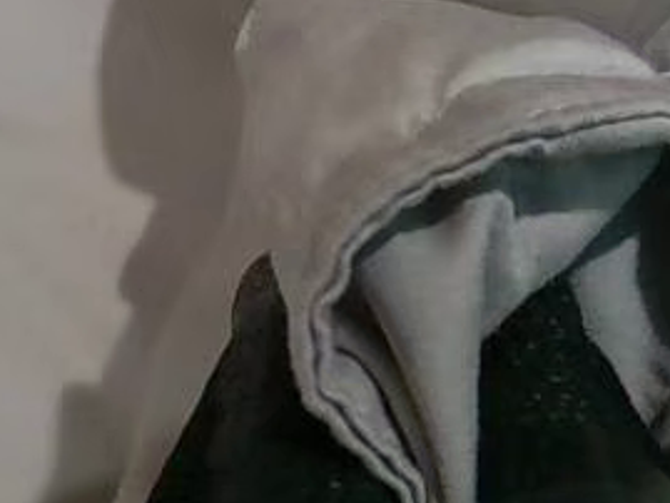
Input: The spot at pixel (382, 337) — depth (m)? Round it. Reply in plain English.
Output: Maybe 0.07 metres.
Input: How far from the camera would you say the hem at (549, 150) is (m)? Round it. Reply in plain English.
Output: 0.07 metres or so.
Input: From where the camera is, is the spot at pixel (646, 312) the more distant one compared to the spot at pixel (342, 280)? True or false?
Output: True.
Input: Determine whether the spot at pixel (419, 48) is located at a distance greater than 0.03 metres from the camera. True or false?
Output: True.
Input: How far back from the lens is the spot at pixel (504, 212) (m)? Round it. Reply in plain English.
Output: The spot at pixel (504, 212) sits about 0.07 metres away.
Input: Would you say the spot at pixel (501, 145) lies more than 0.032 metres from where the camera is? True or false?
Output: True.
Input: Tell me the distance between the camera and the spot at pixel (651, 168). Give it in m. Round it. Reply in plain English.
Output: Looks like 0.08 metres.
